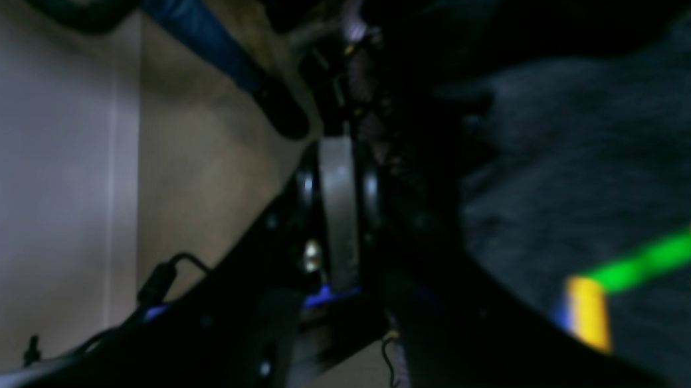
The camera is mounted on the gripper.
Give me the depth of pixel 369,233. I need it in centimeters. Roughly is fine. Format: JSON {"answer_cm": 10}
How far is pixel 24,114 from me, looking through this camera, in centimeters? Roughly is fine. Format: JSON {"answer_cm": 120}
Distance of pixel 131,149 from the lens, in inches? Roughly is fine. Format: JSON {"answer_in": 56}
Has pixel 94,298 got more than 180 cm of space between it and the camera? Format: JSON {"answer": false}
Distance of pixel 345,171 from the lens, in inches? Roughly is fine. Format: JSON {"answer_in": 4}
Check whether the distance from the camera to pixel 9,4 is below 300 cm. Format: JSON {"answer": true}
